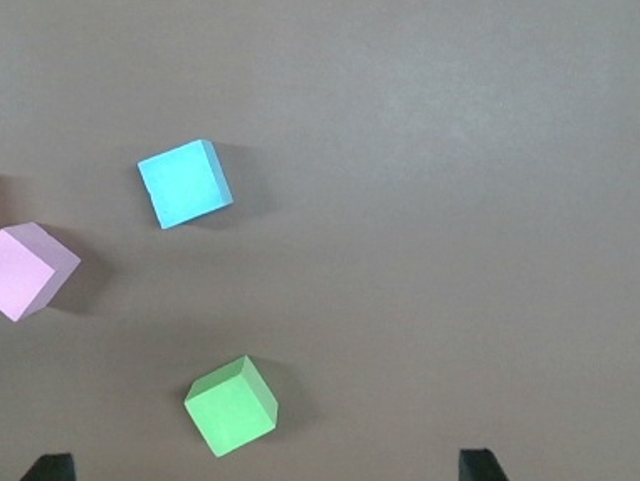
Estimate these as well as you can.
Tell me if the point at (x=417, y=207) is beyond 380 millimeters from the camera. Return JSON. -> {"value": true}
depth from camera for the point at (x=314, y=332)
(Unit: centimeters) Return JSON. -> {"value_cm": 63.1}
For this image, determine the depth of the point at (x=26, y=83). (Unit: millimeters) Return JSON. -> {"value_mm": 600}
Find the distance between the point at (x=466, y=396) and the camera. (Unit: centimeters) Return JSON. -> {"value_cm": 64.0}
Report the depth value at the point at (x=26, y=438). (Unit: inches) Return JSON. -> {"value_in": 25.3}
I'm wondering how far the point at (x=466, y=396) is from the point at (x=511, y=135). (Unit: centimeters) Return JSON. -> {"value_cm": 25.5}
